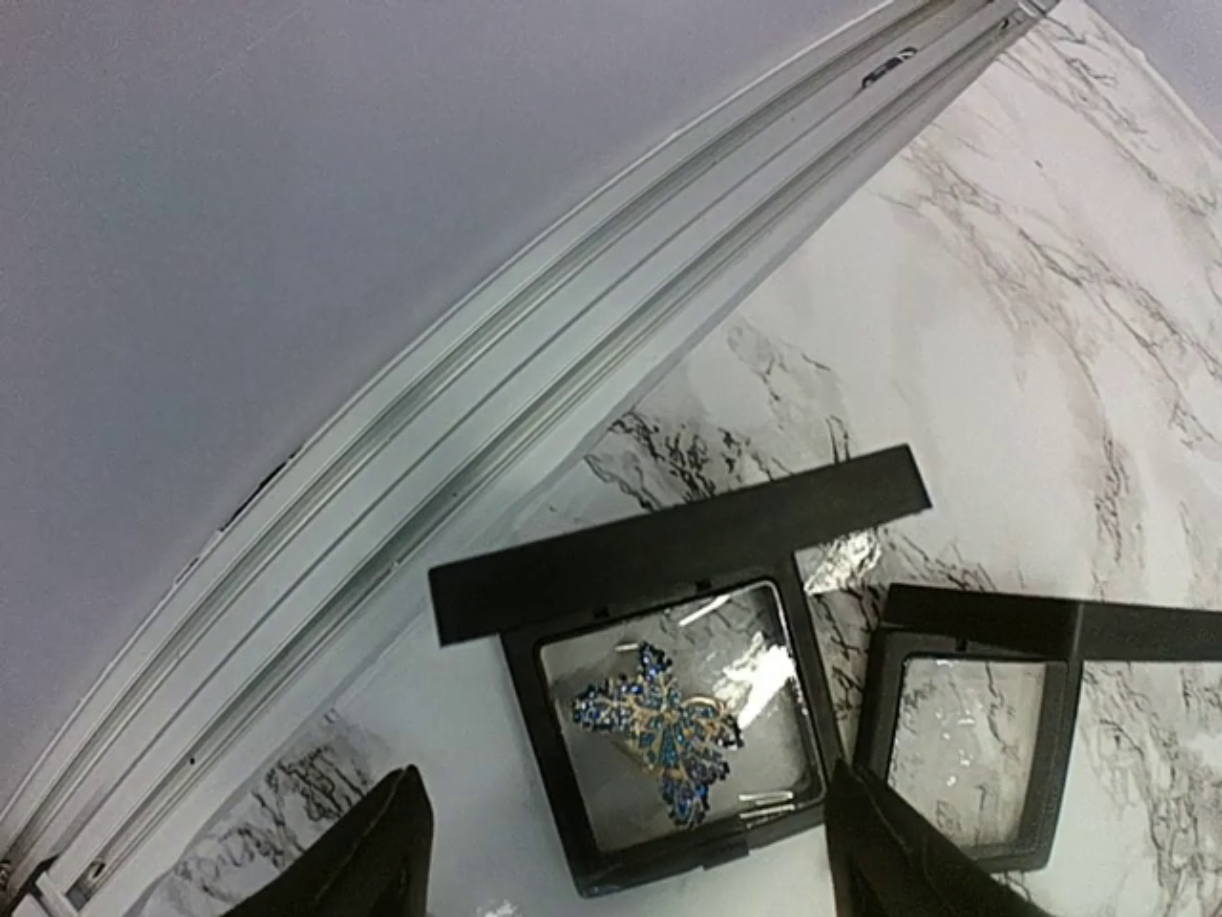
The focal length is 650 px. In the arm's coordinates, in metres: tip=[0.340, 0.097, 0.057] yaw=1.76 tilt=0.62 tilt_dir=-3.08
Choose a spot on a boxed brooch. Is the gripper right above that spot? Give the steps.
Boxed brooch: at (659, 738)
Spot straight below the gripper: (612, 743)
Gap right in the picture ≈ 0.011 m
Gap up in the picture ≈ 0.001 m
Picture right, in the arm's axes = (cos(yaw), sin(yaw)) = (cos(1.76), sin(1.76)) = (-0.188, 0.982)
Picture up, in the arm's axes = (-sin(yaw), cos(yaw)) = (-0.982, -0.188)
Move = gap right · picture right + gap up · picture up = 0.011 · (-0.188, 0.982) + 0.001 · (-0.982, -0.188) = (-0.003, 0.011) m
Goal = tip + move = (0.340, 0.097) + (-0.003, 0.011) = (0.337, 0.108) m
Distance to move = √((-0.003)² + 0.011²) = 0.011 m
Lined up (within 0.02 m)? 0.011 < 0.02, so yes
